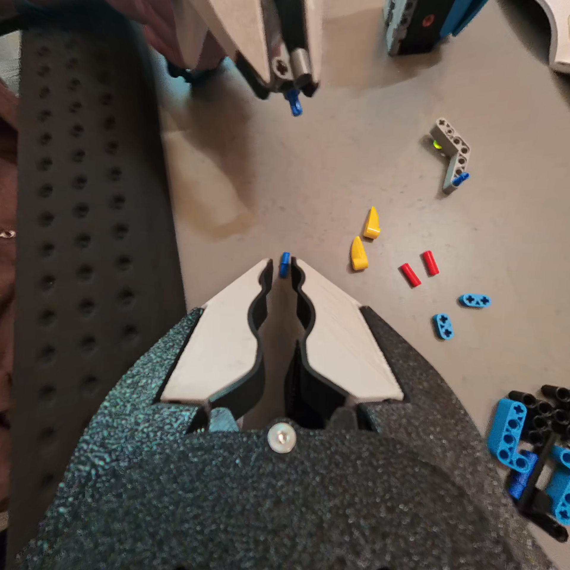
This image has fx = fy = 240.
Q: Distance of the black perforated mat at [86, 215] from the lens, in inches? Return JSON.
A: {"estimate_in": 6}
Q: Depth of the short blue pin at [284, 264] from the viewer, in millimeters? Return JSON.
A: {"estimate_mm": 156}
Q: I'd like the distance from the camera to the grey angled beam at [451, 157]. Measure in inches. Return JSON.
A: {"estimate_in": 6}
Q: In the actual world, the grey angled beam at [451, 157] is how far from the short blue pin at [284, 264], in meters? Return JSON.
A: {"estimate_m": 0.14}
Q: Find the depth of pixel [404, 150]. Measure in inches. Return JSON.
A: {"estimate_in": 7}
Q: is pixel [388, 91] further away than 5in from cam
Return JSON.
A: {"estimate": true}
